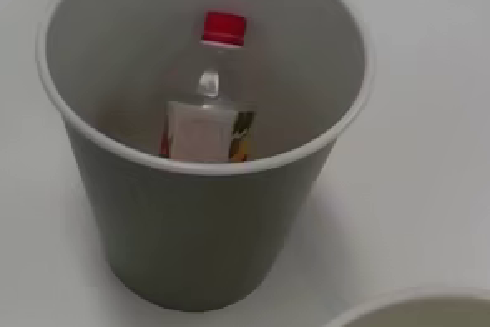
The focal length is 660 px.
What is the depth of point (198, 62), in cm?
53.1
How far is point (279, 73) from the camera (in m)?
0.506
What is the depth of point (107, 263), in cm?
56.4
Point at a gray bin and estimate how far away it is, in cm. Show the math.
Position in the image: (195, 233)
Edge pixels: (45, 38), (312, 183)
Size in the image = √((312 - 45)² + (183 - 38)²) = 304 px
True size ≈ 18.7 cm
Distance = focal length · true size / size in the image = 660 · 18.7 / 304 = 40.6 cm
